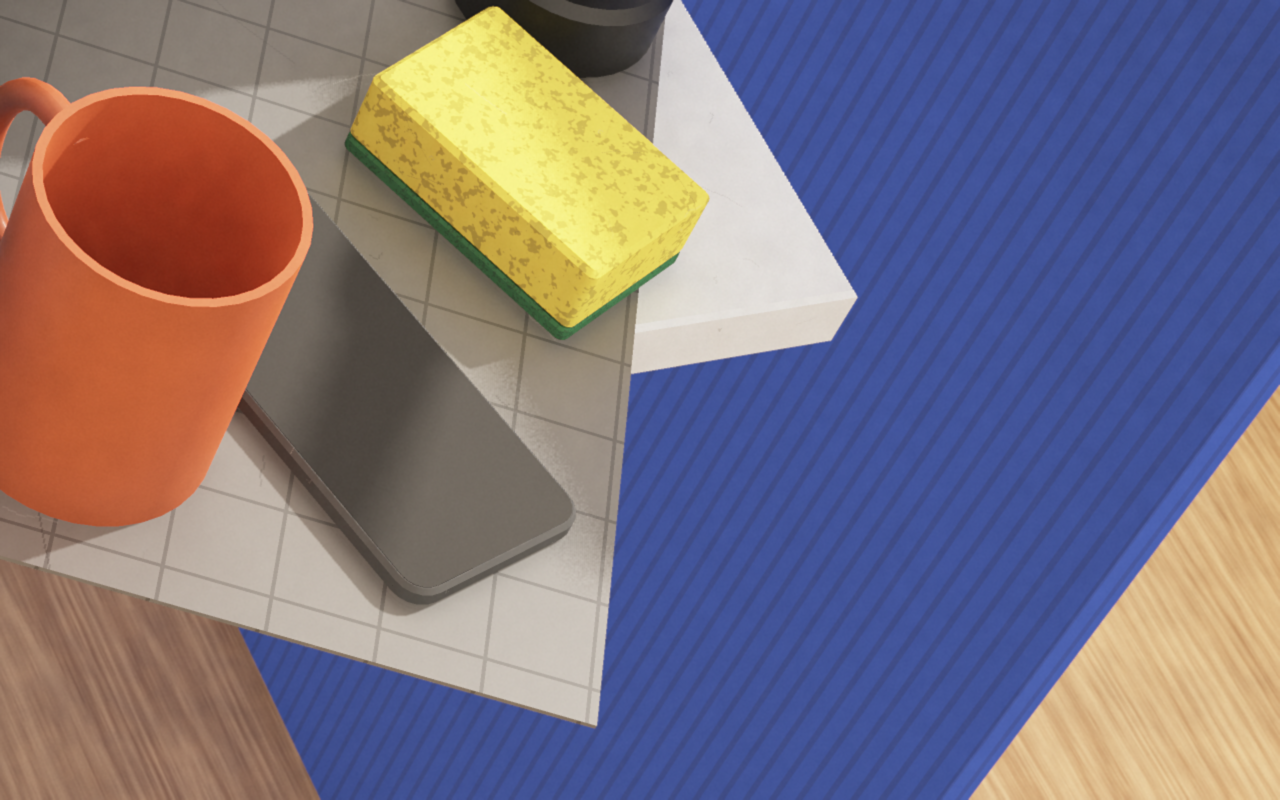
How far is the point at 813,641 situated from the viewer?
1.880m

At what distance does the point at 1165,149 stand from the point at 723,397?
35.5 cm

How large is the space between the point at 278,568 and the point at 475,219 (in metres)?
0.161

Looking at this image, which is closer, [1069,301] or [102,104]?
[102,104]

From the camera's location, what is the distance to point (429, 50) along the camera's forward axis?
4.455 ft

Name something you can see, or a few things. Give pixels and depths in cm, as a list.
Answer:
- phone (395, 432): 128.1 cm

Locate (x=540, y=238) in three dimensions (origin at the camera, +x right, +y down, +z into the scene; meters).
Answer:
(-0.033, -0.053, 1.326)

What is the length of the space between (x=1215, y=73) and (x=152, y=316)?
1.904 ft

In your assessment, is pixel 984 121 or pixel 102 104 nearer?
pixel 102 104

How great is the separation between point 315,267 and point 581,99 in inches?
4.67

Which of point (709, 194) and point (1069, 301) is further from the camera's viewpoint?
point (1069, 301)

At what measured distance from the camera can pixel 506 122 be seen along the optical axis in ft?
4.426

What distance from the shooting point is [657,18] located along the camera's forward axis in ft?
4.662

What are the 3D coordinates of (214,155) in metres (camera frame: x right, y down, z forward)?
(-0.129, -0.074, 1.214)

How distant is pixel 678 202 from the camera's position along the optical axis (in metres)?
1.355

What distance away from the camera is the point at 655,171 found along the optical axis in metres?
1.360

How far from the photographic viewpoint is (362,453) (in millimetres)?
1271

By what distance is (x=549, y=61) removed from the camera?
1376 millimetres
